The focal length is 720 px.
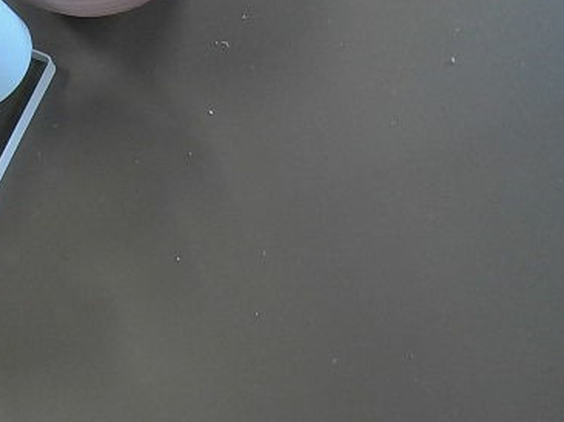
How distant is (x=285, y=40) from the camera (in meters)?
0.540

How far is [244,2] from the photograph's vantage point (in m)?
0.546

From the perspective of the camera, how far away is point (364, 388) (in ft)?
1.563

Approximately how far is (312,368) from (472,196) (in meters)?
0.165

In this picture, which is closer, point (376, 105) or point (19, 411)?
point (19, 411)

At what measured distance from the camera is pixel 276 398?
47.1 centimetres

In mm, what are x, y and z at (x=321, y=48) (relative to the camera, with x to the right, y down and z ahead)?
(28, -120, 540)

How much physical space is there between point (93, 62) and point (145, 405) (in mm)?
253

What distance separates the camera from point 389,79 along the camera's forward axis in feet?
1.761

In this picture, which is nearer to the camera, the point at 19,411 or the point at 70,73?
the point at 19,411

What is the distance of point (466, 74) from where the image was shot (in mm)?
541

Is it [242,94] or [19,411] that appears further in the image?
[242,94]

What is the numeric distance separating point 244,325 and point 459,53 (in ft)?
0.838

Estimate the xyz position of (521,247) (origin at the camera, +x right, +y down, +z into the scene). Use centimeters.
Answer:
(16.2, 2.5, 50.9)

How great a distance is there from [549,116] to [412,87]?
9.8 cm

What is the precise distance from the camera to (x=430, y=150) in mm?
524

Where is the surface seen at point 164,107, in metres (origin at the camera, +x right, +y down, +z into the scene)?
(-0.086, -0.076, 0.520)

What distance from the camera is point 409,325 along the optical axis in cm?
49.0

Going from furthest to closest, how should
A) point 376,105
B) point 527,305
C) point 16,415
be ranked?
point 376,105, point 527,305, point 16,415

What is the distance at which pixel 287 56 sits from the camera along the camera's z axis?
0.536 meters

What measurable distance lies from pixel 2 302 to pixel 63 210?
0.251 ft

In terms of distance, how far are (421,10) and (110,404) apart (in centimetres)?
36.3

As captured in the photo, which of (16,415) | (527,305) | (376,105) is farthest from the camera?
(376,105)
